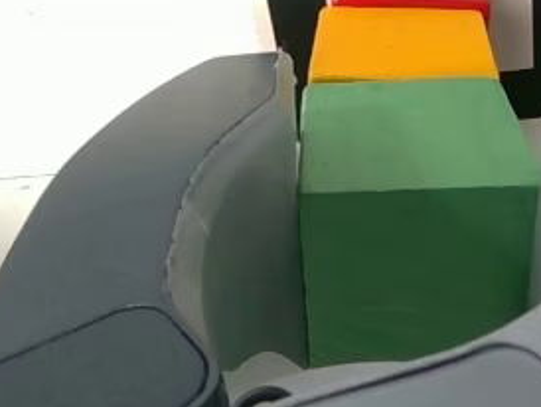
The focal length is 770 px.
Is the spot at pixel 36,139 nearer to the point the photo was taken from than the spot at pixel 380,6? -> No
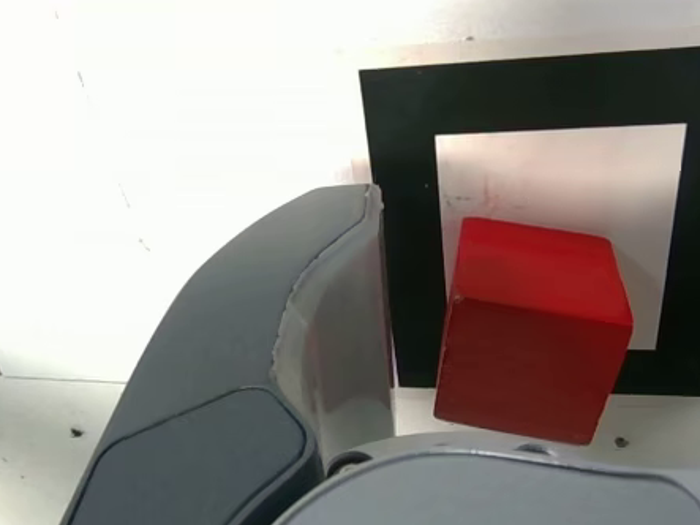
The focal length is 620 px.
Is the spot at pixel 337,10 nearer to the point the photo was taken from than the spot at pixel 124,147? -> Yes
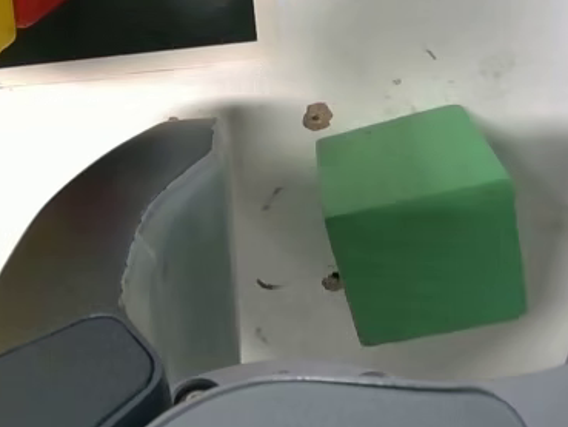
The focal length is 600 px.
Is the spot at pixel 453,204 nearer to the point the photo was taken from than the spot at pixel 119,114? -> Yes
